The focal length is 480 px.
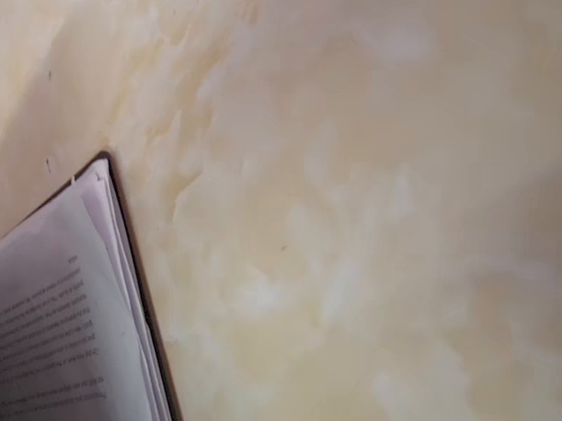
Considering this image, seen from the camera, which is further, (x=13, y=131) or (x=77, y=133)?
(x=13, y=131)

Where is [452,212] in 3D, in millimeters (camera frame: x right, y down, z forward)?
(44, 1, 152)

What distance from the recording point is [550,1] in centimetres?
14.3

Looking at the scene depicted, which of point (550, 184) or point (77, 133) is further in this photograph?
point (77, 133)

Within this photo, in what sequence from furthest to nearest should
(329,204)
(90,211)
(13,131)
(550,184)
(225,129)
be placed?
(13,131)
(90,211)
(225,129)
(329,204)
(550,184)

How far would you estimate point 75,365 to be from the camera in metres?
0.236

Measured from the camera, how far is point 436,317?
6.03 inches

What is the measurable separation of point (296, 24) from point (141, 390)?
157 mm

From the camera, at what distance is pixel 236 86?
7.41 inches

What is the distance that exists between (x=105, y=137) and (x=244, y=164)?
8.4 centimetres

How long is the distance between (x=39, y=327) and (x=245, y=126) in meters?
0.171

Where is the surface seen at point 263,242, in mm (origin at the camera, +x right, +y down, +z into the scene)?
(-8, 11, 181)

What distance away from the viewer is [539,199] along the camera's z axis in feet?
0.468

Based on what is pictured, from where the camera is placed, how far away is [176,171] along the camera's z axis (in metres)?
0.203

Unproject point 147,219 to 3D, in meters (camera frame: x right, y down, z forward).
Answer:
(-0.061, 0.004, 0.211)

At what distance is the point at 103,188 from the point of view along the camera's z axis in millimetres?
226

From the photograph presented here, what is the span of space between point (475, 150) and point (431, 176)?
0.012 metres

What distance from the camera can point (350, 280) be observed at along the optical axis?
0.542ft

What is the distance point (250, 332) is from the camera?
183 millimetres

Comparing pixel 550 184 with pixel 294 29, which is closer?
pixel 550 184

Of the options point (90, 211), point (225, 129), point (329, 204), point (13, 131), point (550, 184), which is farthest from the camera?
point (13, 131)

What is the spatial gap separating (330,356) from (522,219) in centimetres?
6.5

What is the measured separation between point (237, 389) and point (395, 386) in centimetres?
5.8
